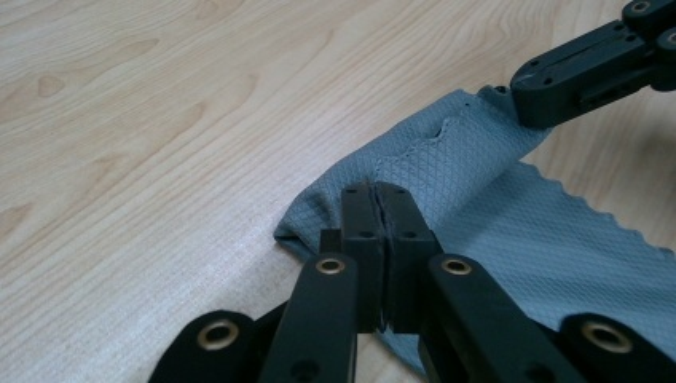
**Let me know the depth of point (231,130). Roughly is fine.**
Approx. 17 centimetres

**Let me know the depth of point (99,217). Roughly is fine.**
Approx. 14 centimetres

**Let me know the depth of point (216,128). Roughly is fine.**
Approx. 17 centimetres

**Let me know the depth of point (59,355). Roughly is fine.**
Approx. 11 centimetres

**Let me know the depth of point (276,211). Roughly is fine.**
Approx. 15 centimetres

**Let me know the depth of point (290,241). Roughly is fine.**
Approx. 14 centimetres

